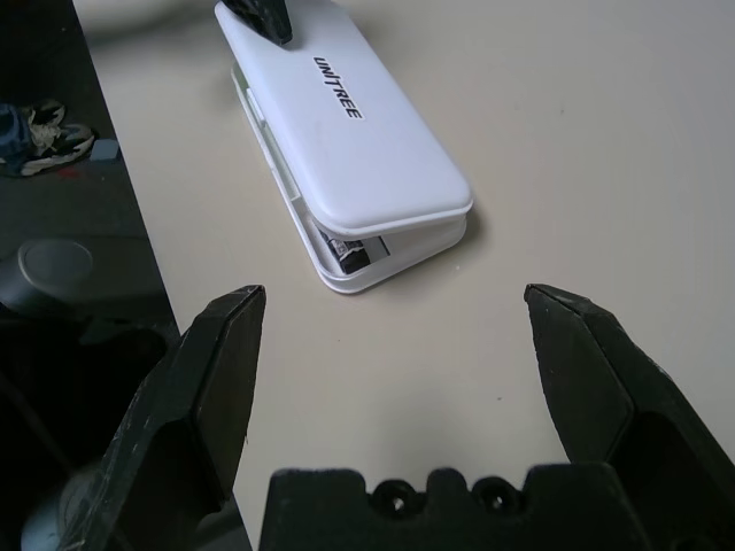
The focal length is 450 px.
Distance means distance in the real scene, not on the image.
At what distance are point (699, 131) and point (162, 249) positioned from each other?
0.317m

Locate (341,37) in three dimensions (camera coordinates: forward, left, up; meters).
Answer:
(0.298, 0.012, 0.158)

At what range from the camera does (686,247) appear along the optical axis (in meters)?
0.224

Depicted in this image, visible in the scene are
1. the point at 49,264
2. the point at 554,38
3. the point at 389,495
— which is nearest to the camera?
the point at 389,495

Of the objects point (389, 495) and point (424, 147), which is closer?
point (389, 495)

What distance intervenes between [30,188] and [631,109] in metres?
1.575

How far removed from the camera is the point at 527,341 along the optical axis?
21.9cm

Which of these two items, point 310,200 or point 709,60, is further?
point 709,60

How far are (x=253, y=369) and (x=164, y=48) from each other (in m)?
0.338

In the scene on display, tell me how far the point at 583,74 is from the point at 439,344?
0.650 feet

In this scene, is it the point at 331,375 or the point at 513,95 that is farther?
the point at 513,95

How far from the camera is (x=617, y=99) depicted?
10.58 inches

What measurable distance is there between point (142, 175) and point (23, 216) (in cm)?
128.8

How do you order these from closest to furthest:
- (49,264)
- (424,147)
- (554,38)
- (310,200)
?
(310,200) → (424,147) → (554,38) → (49,264)

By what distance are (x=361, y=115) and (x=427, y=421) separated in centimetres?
16.8

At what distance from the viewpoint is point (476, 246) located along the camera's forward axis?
244 mm

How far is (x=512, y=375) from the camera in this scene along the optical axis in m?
0.213

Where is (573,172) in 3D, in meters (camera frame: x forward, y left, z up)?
(0.254, -0.120, 0.058)

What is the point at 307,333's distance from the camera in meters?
0.237

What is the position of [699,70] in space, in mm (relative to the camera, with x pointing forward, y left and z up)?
(266, -202, 122)

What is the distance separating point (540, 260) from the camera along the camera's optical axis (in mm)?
235

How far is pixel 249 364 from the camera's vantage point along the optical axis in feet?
0.358

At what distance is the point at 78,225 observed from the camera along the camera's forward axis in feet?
4.076
